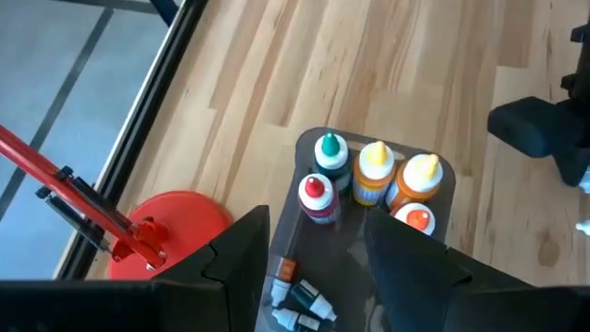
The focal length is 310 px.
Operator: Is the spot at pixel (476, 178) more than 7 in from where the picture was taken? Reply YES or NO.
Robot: YES
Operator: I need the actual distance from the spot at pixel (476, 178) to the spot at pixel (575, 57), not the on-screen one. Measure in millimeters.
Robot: 187 mm
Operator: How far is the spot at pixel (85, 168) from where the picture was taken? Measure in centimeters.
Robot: 141.9 cm
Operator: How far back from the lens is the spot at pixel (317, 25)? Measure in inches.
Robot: 16.5 in
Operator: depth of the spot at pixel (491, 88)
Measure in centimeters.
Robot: 34.9 cm
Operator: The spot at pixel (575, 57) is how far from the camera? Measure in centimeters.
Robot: 34.4 cm
